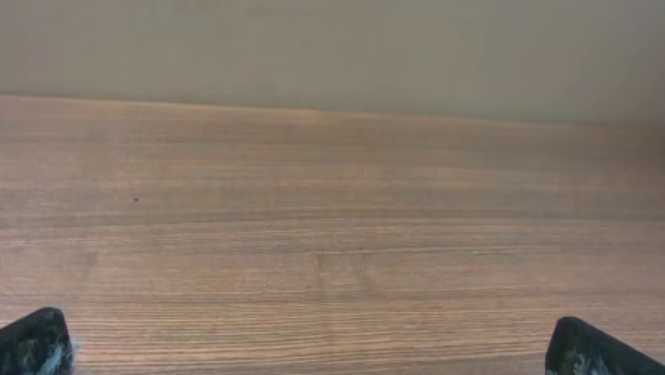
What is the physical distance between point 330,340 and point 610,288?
0.792 ft

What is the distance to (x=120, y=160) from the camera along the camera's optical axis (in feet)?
1.543

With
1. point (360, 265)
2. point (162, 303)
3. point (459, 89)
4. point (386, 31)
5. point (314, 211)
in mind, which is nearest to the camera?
point (162, 303)

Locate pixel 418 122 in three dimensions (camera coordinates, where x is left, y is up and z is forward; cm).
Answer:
(-11.0, 8.4, 64.2)

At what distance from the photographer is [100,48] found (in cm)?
55.6

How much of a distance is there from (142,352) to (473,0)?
532mm

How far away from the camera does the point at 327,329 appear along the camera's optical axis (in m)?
0.332

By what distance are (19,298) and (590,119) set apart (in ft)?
2.403

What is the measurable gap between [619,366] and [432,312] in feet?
0.946

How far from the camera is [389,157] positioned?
552 millimetres

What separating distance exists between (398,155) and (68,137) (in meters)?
0.347

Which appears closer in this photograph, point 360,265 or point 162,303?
point 162,303

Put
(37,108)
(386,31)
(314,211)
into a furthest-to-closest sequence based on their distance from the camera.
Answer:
(386,31) > (37,108) > (314,211)

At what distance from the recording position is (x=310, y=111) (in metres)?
0.626

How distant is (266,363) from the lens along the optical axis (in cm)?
30.3

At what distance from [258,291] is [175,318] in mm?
59

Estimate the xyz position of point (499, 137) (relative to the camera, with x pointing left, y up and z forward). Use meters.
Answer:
(-0.212, 0.064, 0.638)

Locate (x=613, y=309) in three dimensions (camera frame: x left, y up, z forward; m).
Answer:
(-0.213, -0.092, 0.388)

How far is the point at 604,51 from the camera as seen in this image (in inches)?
26.50

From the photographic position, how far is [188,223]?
1.324 ft

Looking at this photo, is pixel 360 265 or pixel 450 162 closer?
pixel 360 265

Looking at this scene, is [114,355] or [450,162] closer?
[114,355]

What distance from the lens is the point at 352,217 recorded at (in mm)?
444
